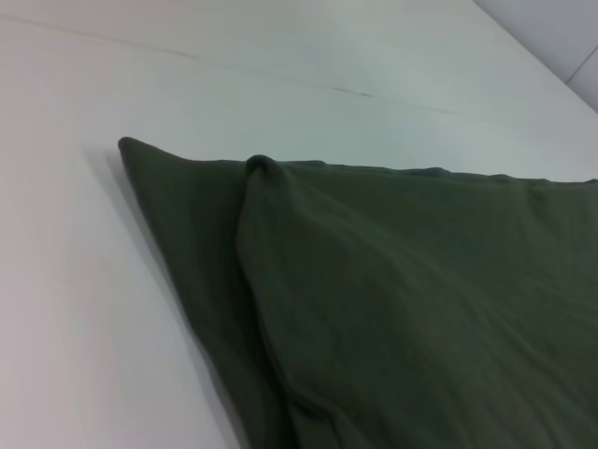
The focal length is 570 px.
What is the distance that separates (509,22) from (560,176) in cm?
59.6

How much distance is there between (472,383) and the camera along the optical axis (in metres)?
0.275

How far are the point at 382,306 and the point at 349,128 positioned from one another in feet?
0.641

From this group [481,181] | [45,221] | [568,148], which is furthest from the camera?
[568,148]

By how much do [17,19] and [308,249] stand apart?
22.1 cm

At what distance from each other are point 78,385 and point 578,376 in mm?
273

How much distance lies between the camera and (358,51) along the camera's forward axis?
1.936 ft

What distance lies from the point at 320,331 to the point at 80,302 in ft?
0.333

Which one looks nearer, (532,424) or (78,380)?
(78,380)

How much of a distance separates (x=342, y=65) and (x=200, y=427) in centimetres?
41.2

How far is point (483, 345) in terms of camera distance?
0.310m

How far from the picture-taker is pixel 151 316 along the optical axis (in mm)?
230

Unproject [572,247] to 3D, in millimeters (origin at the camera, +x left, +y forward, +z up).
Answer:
(-226, 465, -15)

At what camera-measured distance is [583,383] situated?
32.6 centimetres

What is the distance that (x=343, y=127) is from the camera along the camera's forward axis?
0.442 m

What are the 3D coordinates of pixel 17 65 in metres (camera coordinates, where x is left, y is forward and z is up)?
(0.147, 0.308, 0.088)

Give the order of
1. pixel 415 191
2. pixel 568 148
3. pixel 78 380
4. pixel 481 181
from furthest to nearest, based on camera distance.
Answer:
pixel 568 148, pixel 481 181, pixel 415 191, pixel 78 380

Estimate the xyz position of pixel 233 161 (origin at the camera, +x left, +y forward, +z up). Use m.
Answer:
(0.034, 0.328, 0.039)

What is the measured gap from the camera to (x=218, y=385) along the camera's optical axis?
221 millimetres

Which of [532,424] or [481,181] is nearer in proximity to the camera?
[532,424]

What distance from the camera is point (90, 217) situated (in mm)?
253

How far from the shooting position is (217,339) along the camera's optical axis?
0.235 metres

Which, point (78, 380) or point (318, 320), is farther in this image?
point (318, 320)
